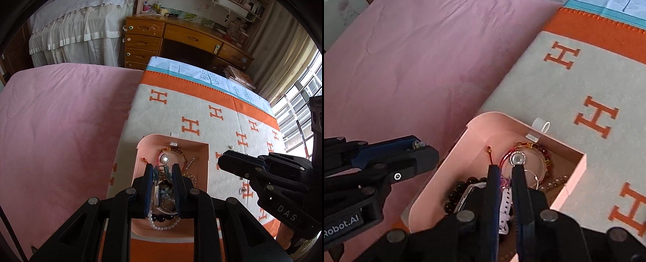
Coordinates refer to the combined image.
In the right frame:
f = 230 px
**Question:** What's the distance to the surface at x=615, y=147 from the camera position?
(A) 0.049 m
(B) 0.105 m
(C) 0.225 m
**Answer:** (C)

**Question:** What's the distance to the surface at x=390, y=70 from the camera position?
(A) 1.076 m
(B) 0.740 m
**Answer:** (B)

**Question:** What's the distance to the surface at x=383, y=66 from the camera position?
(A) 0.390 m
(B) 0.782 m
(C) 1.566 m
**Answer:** (B)

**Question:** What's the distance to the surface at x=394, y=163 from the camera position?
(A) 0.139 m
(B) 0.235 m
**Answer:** (A)

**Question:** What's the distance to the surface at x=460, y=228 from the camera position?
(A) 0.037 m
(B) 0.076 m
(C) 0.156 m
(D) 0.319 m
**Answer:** (B)

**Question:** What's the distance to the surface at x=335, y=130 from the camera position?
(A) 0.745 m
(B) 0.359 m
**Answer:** (A)

